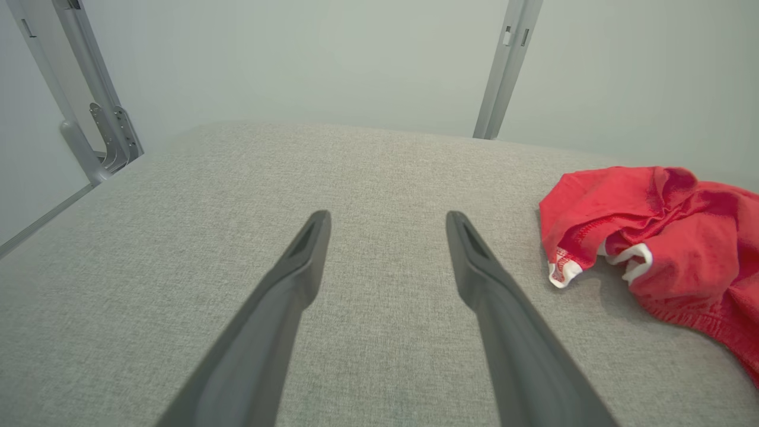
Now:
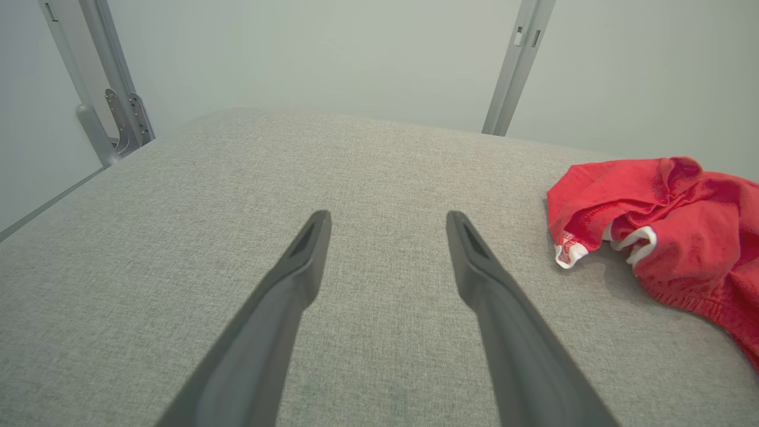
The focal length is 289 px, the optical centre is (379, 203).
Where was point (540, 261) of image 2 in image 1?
[533, 280]
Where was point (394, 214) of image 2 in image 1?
[381, 234]
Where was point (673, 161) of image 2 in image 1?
[668, 172]
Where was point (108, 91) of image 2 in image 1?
[92, 105]
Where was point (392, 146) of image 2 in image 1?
[380, 158]
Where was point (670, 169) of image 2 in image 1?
[665, 179]
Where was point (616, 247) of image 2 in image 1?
[612, 261]
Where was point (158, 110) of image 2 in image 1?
[144, 122]
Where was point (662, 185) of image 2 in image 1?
[656, 197]
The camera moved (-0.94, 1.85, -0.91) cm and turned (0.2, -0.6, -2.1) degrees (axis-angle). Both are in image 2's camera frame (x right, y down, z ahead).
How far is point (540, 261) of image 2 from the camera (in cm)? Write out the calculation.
Same point in image 1: (533, 280)
Lens distortion: small
Corrected for the turn = (533, 280) rotated by (-0.2, 0.6, 2.1) degrees = (534, 287)
Shift in y = 287 - 261 = 26 px
Pixels from centre = 287 - 203 = 84 px
Depth = (focal length * move down - pixels from centre * move ahead) / shift = (289 * 1.85 - 84 * (-0.91)) / 26 = (534.65 - (-76.44)) / 26 = 611.09 / 26 = 23.5 cm
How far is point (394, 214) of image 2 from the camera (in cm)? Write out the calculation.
Same point in image 1: (381, 234)
Lens distortion: small
Corrected for the turn = (381, 234) rotated by (-0.2, 0.6, 2.1) degrees = (383, 235)
Shift in y = 235 - 214 = 21 px
Pixels from centre = 235 - 203 = 32 px
Depth = (focal length * move down - pixels from centre * move ahead) / shift = (289 * 1.85 - 32 * (-0.91)) / 21 = (534.65 - (-29.12)) / 21 = 563.77 / 21 = 26.8 cm
